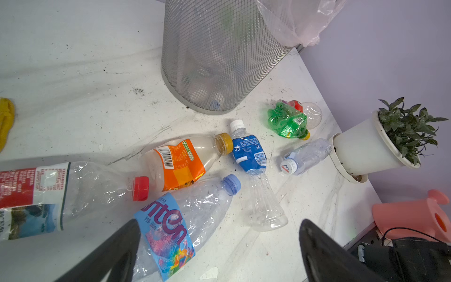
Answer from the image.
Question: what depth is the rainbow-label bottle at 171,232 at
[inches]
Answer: 7.5 inches.

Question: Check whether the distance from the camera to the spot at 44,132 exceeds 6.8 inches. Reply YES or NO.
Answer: YES.

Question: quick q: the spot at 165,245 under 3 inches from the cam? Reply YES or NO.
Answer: NO.

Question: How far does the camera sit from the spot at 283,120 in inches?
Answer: 15.5 inches.

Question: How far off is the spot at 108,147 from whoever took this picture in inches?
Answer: 9.9 inches.

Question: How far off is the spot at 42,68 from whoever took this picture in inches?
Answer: 10.1 inches.

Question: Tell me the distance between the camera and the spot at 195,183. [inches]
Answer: 10.0 inches.

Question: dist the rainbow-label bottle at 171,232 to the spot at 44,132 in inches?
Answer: 8.8 inches.

